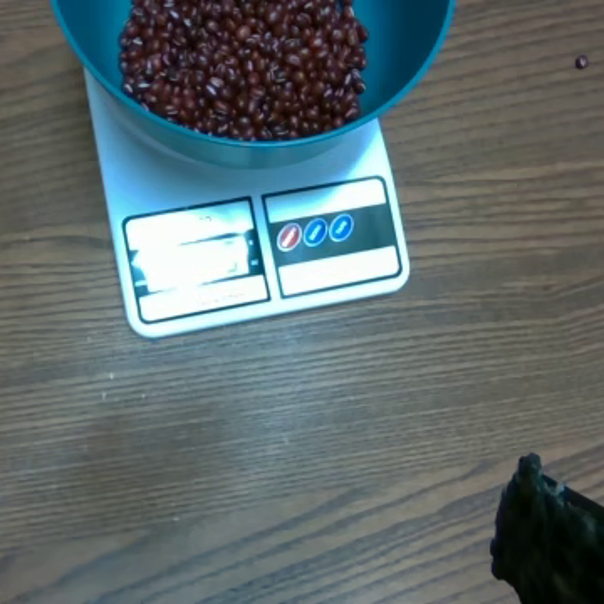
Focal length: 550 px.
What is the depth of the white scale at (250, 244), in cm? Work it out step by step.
Real size ≈ 15.2 cm
Opposite edges: (108, 208), (386, 156)
Apparent size = √((386 - 108)² + (208 - 156)²) = 283 px
Depth = focal length × real size / apparent size = 550 × 15.2 / 283 = 29.5 cm
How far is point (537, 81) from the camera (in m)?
0.34
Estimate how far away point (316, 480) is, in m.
0.29
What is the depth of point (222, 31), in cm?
26.0
